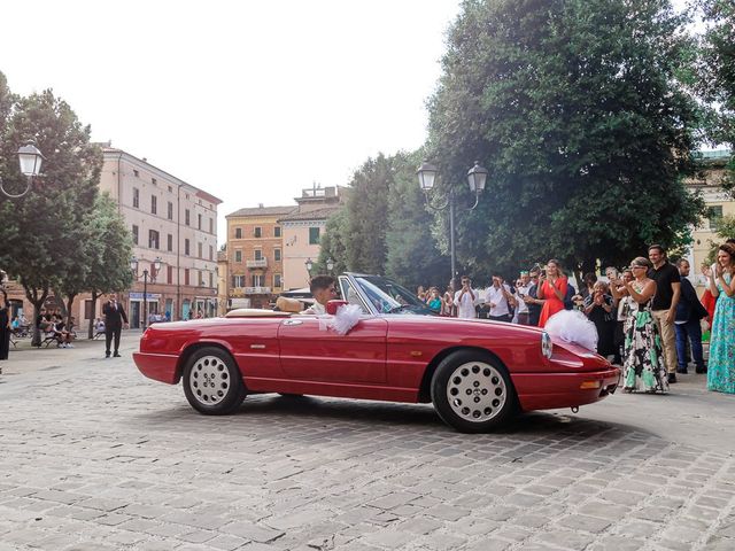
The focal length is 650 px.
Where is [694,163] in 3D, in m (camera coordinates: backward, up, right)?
(-20.08, 3.45, 10.08)

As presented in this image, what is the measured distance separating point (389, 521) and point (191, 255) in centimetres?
6803

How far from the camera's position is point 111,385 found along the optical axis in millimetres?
10375

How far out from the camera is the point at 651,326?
27.3ft

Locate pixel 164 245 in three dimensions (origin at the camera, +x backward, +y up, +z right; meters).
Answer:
(-62.66, 2.93, -19.52)

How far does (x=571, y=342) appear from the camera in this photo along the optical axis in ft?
18.7

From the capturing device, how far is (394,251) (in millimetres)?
38156

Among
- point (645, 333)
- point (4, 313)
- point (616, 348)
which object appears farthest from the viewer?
point (4, 313)

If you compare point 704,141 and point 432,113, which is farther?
point 432,113

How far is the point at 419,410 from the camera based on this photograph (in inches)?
275

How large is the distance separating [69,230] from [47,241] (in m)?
1.07

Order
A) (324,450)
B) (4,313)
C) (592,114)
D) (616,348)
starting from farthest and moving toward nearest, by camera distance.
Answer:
(592,114), (4,313), (616,348), (324,450)

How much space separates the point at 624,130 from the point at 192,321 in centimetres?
1506

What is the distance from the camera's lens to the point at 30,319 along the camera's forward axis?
160ft

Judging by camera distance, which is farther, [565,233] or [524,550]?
[565,233]

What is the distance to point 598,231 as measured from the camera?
18938mm

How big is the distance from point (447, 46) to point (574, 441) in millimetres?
19114

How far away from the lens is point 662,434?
18.7 ft

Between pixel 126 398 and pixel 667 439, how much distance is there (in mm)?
6361

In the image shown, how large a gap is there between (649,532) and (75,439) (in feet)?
14.9

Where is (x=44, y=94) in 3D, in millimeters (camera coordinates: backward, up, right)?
(-25906, 7201, -12870)

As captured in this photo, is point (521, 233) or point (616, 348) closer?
point (616, 348)

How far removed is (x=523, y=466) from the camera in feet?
14.5
